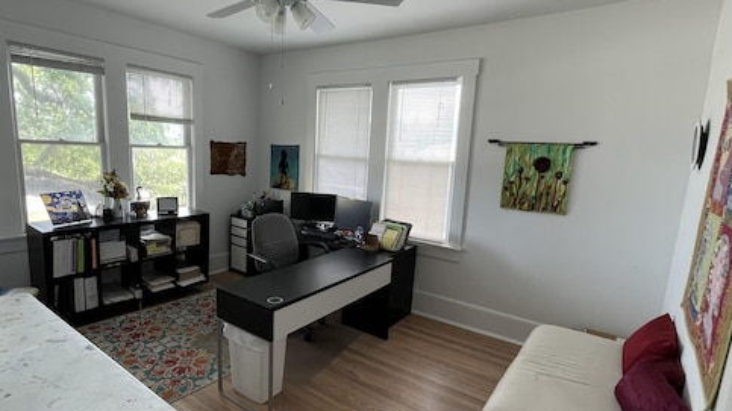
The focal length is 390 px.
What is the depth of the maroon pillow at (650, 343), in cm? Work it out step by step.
Edge pixels: (621, 352), (677, 335)
True size ≈ 28.7 cm
Size in the image = sqrt((677 - 621)^2 + (352 - 335)^2) = 59 px
Depth = focal length * true size / size in the image = 390 * 28.7 / 59 = 189.7 cm
